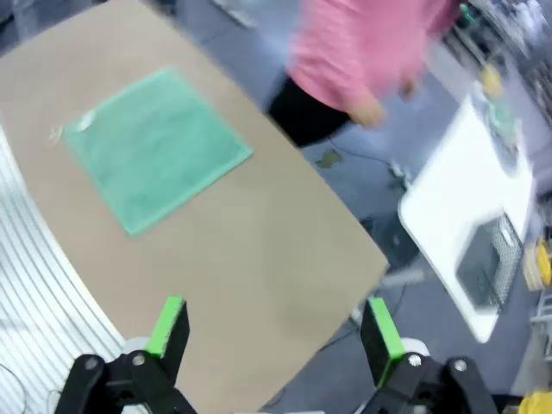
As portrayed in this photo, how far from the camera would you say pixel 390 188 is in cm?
207.9

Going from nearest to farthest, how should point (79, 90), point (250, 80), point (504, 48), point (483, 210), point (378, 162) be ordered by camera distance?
point (79, 90) < point (483, 210) < point (250, 80) < point (378, 162) < point (504, 48)

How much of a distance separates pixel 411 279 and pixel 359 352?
76.2 centimetres

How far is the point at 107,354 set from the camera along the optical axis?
1.984 ft

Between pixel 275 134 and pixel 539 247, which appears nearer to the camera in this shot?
pixel 275 134

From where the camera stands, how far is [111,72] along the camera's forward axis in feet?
2.23

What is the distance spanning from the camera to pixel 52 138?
1.890 feet

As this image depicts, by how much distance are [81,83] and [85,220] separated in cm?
37.4

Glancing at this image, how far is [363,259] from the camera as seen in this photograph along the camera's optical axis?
0.77 m

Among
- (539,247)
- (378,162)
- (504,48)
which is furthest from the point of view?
(504,48)

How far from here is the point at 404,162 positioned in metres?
2.22

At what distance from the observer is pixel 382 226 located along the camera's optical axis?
4.605ft

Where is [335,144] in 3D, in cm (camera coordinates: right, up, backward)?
(38.1, 45.5, -201.8)

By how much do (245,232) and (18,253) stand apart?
0.59 meters

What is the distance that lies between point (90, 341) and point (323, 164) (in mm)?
1626

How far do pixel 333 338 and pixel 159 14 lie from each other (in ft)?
5.58

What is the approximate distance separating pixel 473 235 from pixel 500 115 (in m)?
0.81

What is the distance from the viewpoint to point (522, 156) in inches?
54.34

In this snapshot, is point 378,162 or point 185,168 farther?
point 378,162

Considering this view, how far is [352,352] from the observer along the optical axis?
1.63 metres

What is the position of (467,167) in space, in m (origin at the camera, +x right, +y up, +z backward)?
(0.768, 0.183, -1.092)

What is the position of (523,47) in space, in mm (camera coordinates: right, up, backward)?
(3393, 2288, -2857)

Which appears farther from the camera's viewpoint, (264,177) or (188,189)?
(264,177)
